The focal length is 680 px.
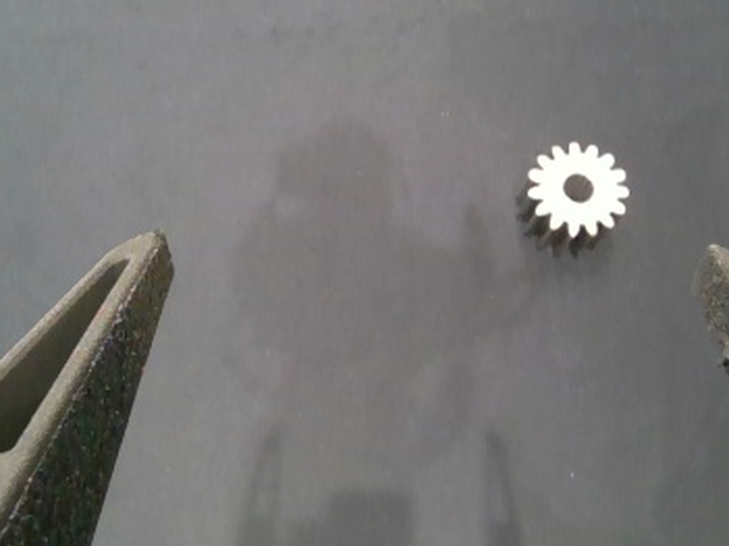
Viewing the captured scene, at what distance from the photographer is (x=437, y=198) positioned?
1.203ft

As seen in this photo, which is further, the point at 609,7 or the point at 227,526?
the point at 609,7

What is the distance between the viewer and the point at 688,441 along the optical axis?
33.0cm

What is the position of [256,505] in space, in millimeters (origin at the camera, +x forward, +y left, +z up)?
(323, 52, -112)

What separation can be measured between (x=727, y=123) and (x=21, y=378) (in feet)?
1.30

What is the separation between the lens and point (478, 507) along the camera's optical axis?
0.32m

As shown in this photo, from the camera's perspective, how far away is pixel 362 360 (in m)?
0.34

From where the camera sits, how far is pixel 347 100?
0.38 m

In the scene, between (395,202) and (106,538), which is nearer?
(106,538)

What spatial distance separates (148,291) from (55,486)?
0.04m

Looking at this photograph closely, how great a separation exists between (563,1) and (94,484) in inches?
15.70

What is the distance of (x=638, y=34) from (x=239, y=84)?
23.6 centimetres

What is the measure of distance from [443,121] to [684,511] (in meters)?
0.24

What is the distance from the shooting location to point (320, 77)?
0.39m

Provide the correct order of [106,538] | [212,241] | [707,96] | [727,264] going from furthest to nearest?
1. [707,96]
2. [212,241]
3. [106,538]
4. [727,264]

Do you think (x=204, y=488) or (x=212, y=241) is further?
(x=212, y=241)

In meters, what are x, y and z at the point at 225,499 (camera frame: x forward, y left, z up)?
(0.324, 0.067, -0.109)

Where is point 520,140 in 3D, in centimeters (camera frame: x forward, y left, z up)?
(37.7, -8.8, 7.4)

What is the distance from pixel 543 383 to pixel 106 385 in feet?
0.91

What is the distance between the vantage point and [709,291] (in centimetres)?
12.2

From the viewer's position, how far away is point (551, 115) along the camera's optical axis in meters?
0.38

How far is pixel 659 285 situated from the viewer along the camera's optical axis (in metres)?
0.35

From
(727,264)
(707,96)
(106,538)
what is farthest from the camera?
(707,96)
